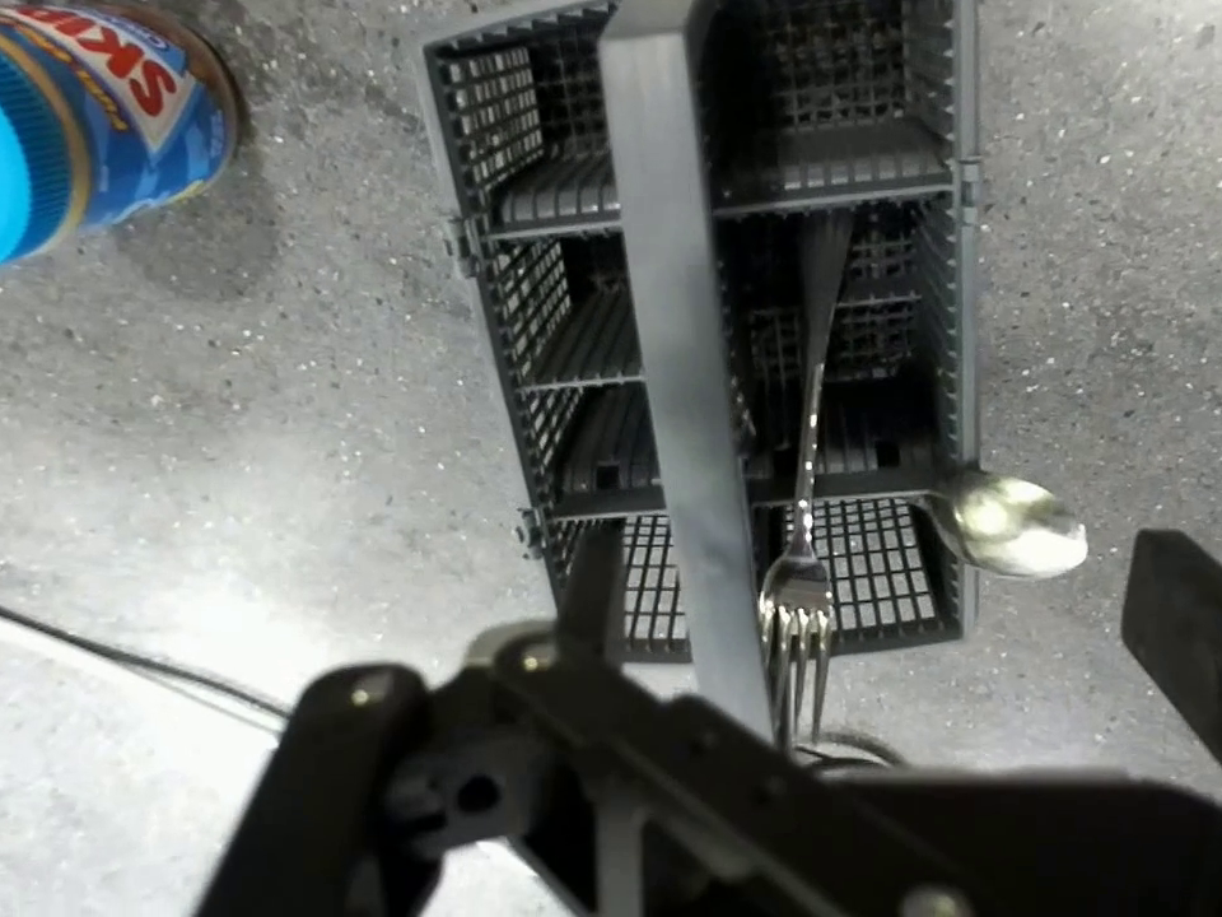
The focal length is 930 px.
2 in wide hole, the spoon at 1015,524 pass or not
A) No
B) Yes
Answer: B) Yes
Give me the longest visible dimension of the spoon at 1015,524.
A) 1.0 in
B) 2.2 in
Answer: B) 2.2 in
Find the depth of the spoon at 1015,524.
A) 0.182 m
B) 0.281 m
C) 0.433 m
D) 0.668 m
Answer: B) 0.281 m
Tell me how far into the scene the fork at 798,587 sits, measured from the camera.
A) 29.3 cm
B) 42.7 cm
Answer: A) 29.3 cm
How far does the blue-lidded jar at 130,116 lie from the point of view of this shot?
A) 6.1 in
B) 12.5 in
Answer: B) 12.5 in
